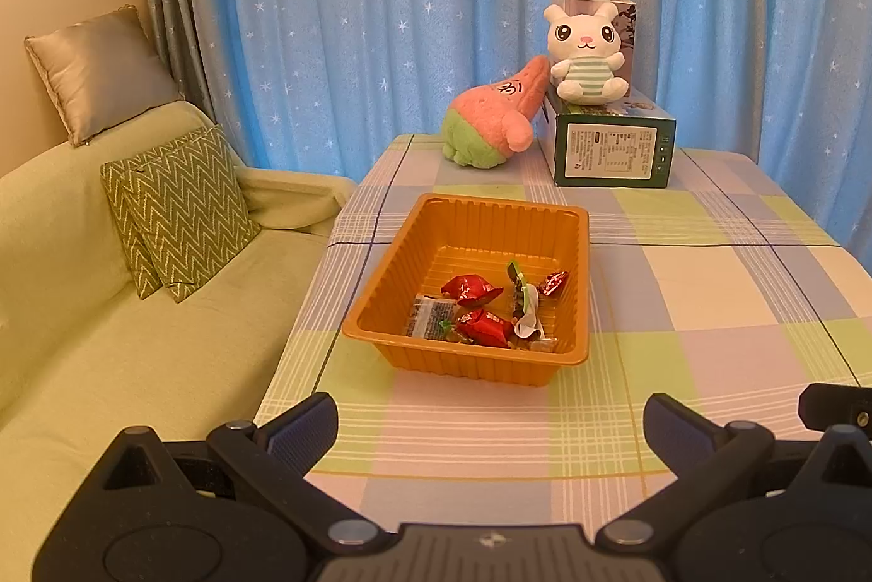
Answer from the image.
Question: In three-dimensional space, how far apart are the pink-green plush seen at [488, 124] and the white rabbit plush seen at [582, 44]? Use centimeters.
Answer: 20.9 cm.

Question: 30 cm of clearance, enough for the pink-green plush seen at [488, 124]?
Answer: Yes.

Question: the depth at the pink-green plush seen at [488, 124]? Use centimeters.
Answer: 76.5 cm.

